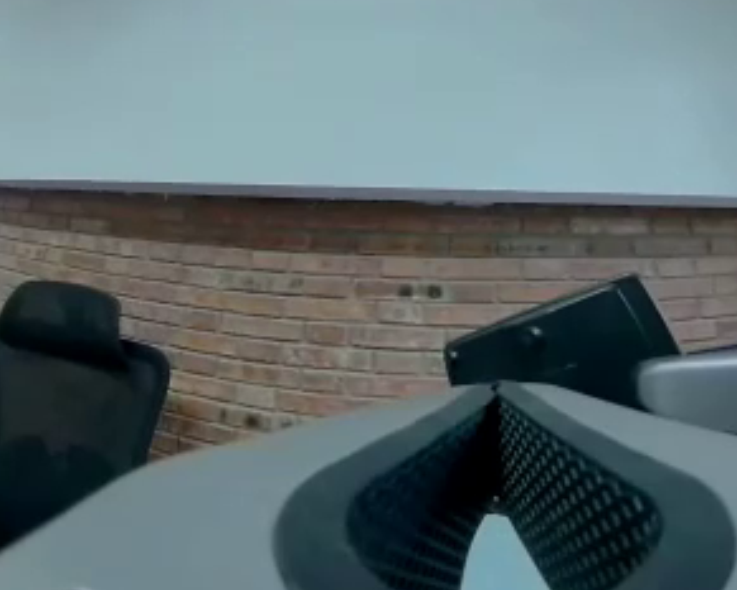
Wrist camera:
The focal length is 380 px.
The spot at <176, 87> — depth? Use metres.
Approximately 1.027 m.
The spot at <246, 315> — depth? Use metres.
Approximately 1.046 m.
The spot at <715, 188> — depth? Use metres.
Approximately 0.630 m.
The spot at <601, 44> — depth? Use metres.
Approximately 0.721 m.
The spot at <409, 77> — depth? Use metres.
Approximately 0.847 m.
The spot at <447, 297> — depth? Use metres.
Approximately 0.917 m.
Distance between the spot at <176, 87> and the spot at <388, 44> please
Use metres.
Approximately 0.643 m.
At what distance from the camera does the spot at <388, 44> appear? Use metres.
Approximately 0.870 m.
